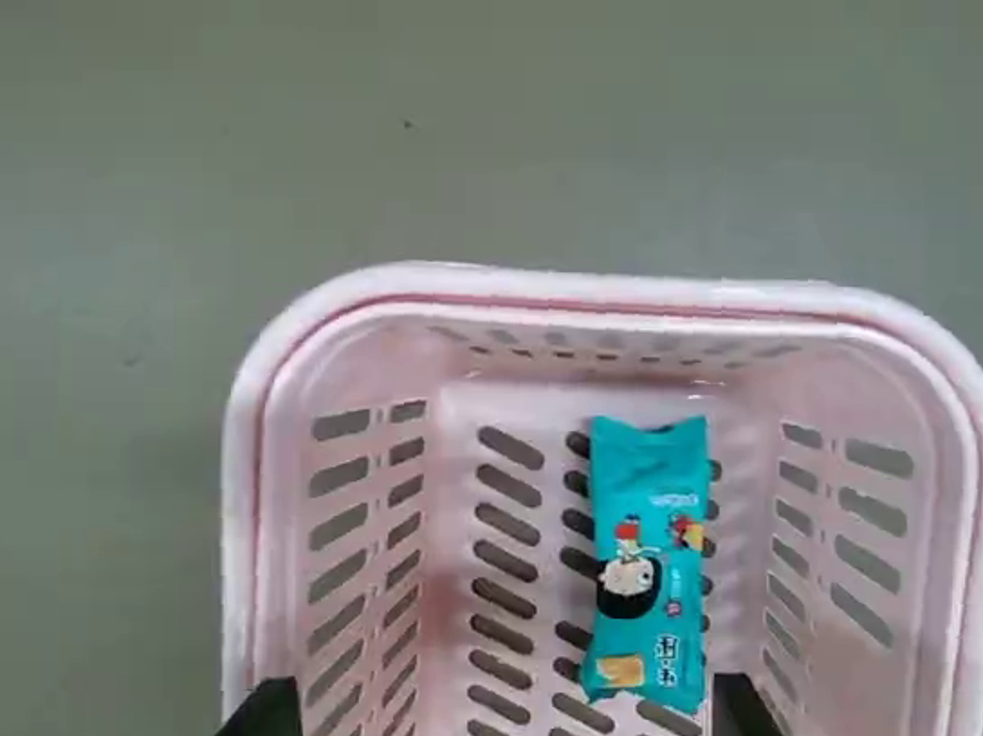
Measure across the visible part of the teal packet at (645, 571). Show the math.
True size ~ 11.3 cm
Edges: (642, 696), (649, 432)
Size in the image = sqrt((649 - 642)**2 + (696 - 432)**2) = 264 px
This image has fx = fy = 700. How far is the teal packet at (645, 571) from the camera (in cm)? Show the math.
Distance = focal length * true size / size in the image = 700 * 11.3 / 264 = 30.0 cm
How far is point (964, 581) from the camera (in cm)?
17.2
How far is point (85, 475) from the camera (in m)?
0.343
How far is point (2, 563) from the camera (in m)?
0.351
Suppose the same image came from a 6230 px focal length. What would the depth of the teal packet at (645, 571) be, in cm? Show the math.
Distance = focal length * true size / size in the image = 6230 * 11.3 / 264 = 266.7 cm
